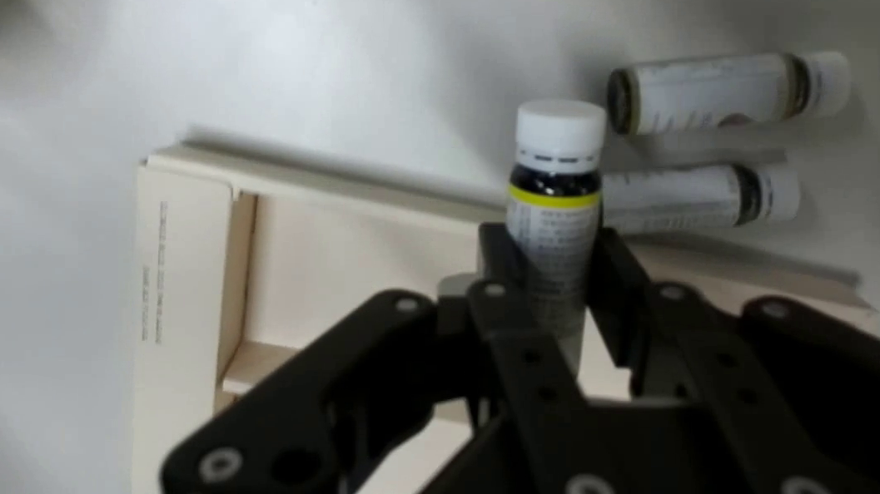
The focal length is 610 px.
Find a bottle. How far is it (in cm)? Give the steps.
Position in the image: (558, 153)
Opposite edges: (508, 231), (595, 238)
Size in pixels = sqrt((595 - 508)^2 + (238 - 231)^2) = 87 px
Physical size: about 2.2 cm
Distance = focal length * physical size / size in pixels = 610 * 2.2 / 87 = 15.4 cm
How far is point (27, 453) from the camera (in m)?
0.308
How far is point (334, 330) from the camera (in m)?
0.111
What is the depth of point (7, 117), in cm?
24.3
